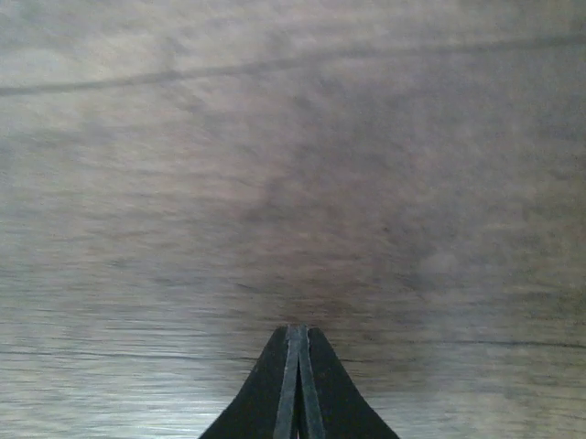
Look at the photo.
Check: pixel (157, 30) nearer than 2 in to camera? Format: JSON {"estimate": false}
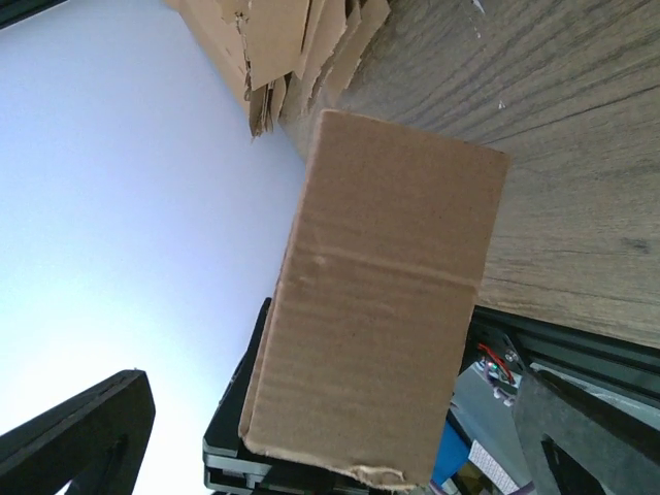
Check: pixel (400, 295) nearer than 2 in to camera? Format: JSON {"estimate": false}
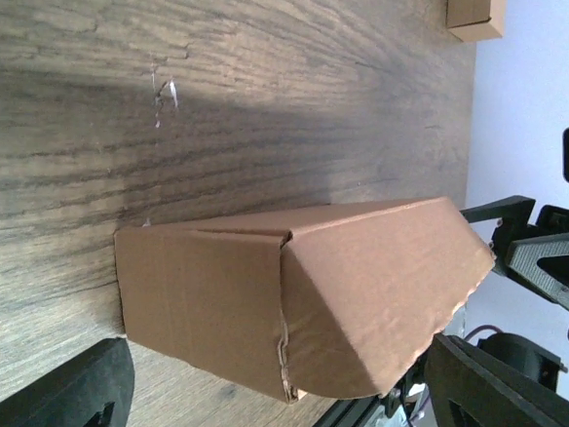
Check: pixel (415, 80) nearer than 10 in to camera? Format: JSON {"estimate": false}
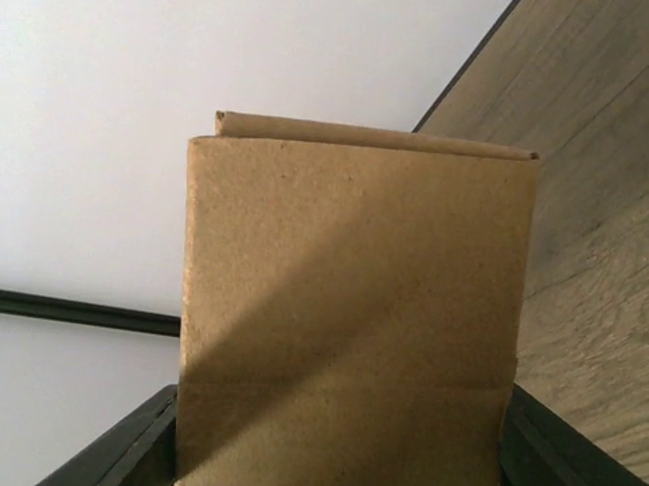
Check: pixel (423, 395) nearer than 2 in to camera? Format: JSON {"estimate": false}
